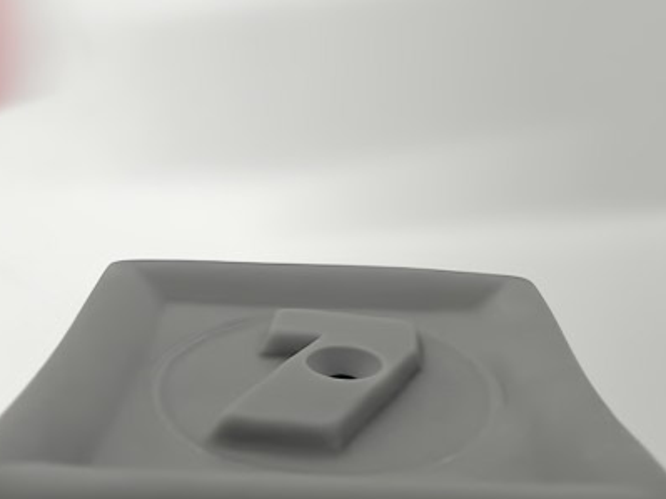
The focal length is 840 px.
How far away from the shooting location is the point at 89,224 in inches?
10.48

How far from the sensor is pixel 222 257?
268 mm

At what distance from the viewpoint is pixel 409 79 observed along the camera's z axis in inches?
10.00

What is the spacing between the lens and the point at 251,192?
26.3 centimetres

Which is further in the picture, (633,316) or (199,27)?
(633,316)

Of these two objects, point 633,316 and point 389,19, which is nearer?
point 389,19

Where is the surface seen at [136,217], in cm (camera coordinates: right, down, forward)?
(-6.2, -1.0, 26.6)

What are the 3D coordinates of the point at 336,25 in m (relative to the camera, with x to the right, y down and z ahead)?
(0.001, -0.065, 0.250)

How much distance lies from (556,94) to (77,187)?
0.149m

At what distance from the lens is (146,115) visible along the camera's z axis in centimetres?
25.8

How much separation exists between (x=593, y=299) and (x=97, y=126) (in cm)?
16.4

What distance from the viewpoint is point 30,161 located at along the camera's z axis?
0.261 metres

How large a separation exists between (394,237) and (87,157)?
98mm

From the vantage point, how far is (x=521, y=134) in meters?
0.258

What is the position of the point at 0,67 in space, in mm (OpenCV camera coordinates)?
(-98, -54, 254)

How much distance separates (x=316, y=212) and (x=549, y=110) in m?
0.077

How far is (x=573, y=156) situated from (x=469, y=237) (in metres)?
0.040

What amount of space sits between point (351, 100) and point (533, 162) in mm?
59

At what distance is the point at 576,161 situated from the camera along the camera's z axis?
0.259 metres

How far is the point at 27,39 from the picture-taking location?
25.2 cm
